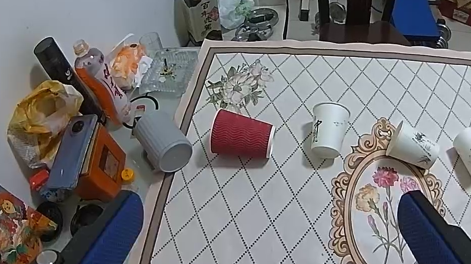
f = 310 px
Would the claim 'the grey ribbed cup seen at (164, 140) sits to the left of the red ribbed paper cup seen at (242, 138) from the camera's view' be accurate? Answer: Yes.
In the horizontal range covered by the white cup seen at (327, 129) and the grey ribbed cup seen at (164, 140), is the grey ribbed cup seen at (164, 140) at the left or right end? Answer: Left.
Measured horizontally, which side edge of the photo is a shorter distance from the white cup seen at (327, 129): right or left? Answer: Right.
